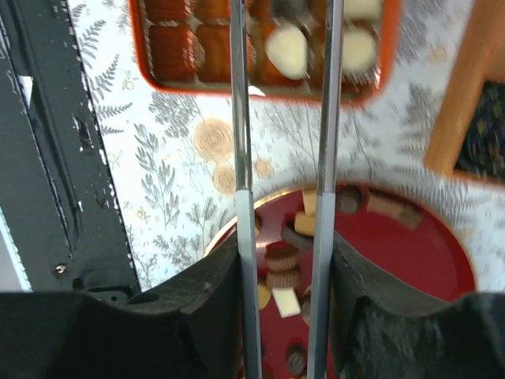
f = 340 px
how far till the fingertips are even with the red plate located at (420, 254)
Use inches.
4.0 in
In which lateral direction, left or right, does the orange tray located at (181, 27) sit relative to the gripper?
left
What's the camera depth reading for the orange tray located at (181, 27) in inches?
10.5 in
